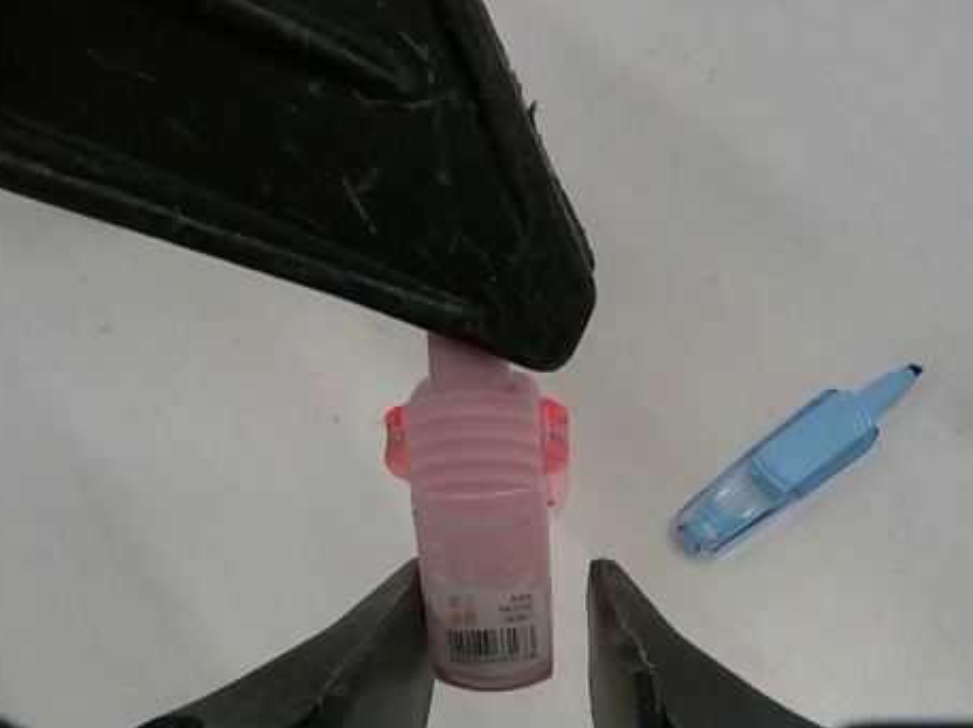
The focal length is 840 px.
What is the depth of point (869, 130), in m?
0.379
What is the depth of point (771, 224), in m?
0.362
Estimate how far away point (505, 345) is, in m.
0.103
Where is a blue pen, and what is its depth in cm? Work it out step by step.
Pixel: (833, 431)
Opposite edges: (777, 428), (821, 482)
Span in the image = √((821 - 777)² + (482 - 428)²) = 70 px
Real span ≈ 2.5 cm
Distance from the camera = focal length · real span / span in the image = 840 · 2.5 / 70 = 30.0 cm
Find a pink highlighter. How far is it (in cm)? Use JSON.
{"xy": [477, 443], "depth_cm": 11.8}
